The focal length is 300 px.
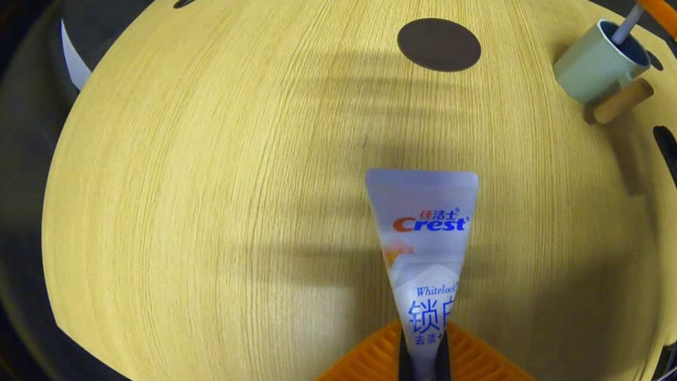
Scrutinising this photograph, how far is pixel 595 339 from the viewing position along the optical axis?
0.154 meters

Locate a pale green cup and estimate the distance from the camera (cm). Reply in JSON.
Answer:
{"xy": [596, 66], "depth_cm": 16.9}

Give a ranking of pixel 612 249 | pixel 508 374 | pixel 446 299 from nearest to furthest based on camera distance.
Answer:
pixel 508 374 < pixel 446 299 < pixel 612 249

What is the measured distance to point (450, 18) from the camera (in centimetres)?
26.2

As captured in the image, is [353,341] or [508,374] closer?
[508,374]

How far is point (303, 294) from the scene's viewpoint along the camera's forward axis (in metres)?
0.200

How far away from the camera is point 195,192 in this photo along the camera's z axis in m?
0.231

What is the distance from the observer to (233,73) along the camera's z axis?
0.867 ft

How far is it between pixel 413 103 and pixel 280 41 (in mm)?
163

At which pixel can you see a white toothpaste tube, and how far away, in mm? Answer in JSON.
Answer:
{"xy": [422, 247], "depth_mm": 117}

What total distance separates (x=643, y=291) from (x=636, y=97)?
22.6 cm

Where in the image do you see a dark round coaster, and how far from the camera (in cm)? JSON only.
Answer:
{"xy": [439, 44], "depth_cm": 24.9}

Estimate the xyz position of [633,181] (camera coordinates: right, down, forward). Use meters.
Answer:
(0.300, -0.013, 0.188)

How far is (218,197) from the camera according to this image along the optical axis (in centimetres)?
22.9

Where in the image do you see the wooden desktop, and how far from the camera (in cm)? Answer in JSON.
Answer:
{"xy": [221, 183], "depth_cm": 23.3}

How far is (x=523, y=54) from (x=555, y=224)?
218mm

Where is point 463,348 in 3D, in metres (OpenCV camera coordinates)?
(0.049, 0.079, 0.101)

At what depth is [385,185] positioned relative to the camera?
122 millimetres

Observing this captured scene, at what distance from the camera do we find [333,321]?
0.629ft

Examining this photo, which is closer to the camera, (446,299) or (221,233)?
(446,299)

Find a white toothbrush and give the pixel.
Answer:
(629,23)

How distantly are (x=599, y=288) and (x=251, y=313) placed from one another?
11.67 inches
